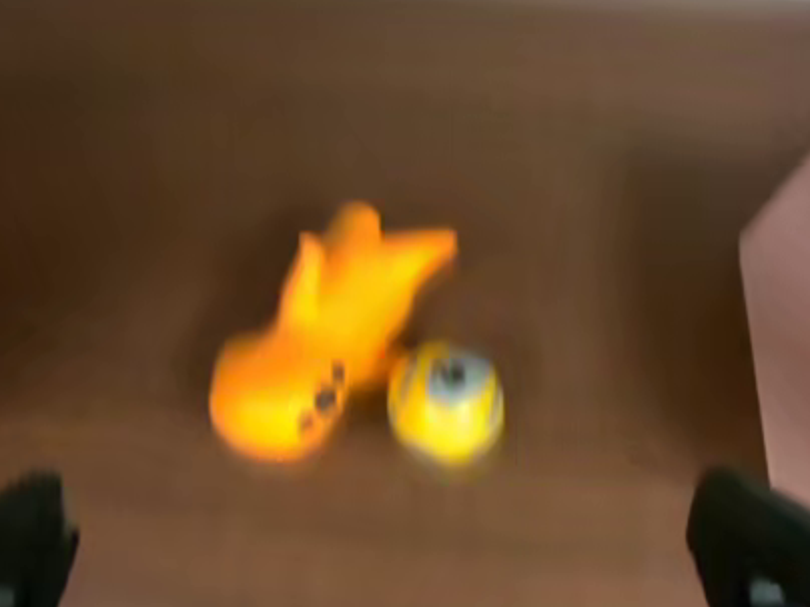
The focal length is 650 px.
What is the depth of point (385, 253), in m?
0.35
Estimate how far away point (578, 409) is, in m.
0.36
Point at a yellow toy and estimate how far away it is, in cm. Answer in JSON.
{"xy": [446, 387], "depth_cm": 31.1}
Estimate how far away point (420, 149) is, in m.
0.46
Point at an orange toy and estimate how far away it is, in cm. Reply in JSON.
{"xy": [289, 367], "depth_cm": 31.0}
